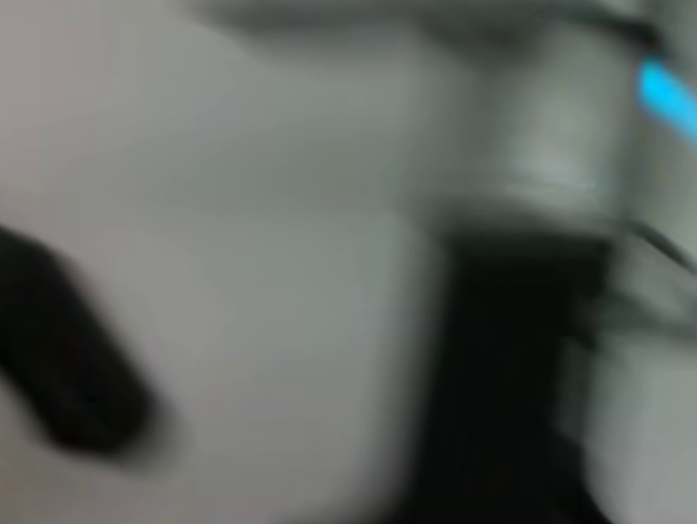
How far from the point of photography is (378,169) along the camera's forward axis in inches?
26.25

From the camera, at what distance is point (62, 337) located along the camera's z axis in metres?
0.462

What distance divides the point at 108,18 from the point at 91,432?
0.366 m

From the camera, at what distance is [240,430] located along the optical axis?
0.561 metres

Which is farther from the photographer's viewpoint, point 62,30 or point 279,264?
point 62,30

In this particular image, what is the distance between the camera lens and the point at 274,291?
616 mm

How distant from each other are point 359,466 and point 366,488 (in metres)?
0.010

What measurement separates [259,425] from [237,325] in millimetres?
57

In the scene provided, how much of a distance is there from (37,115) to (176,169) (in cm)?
9.7

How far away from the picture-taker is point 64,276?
480mm

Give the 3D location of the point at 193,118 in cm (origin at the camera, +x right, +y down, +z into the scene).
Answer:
(-7.4, -7.0, 72.4)

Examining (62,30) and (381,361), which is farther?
(62,30)

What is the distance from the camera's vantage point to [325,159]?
679mm

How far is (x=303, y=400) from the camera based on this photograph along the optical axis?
1.856 feet

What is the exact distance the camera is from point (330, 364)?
1.895ft

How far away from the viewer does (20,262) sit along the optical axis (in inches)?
18.67

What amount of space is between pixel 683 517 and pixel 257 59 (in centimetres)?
35.7

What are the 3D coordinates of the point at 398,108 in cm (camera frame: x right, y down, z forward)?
(2.3, -7.2, 69.9)

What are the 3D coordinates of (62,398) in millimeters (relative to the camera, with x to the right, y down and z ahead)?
(-89, 42, 482)

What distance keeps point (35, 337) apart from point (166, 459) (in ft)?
0.350
